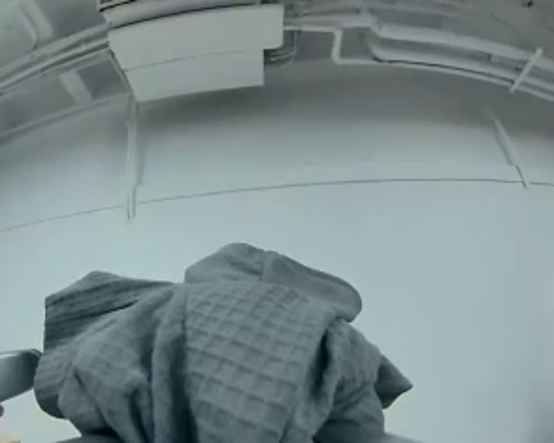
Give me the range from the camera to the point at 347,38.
1.813 meters
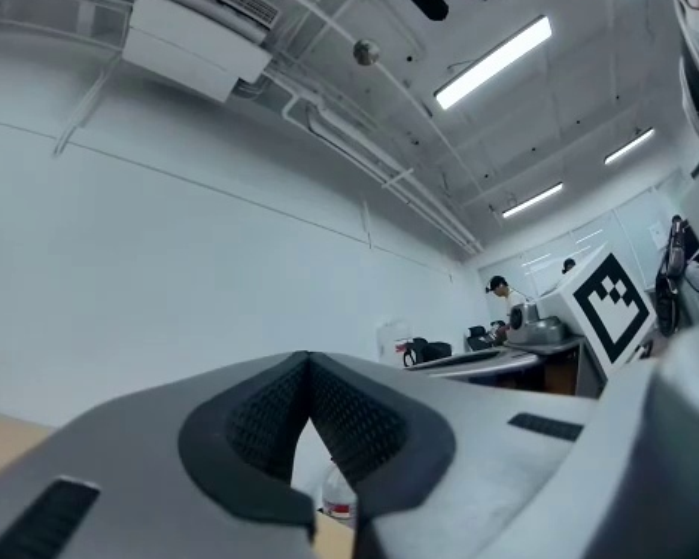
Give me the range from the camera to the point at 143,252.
0.838 meters
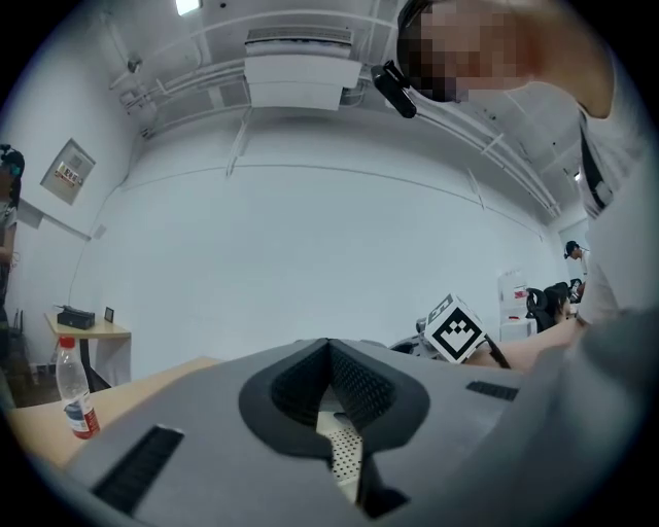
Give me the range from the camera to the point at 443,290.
0.992 meters
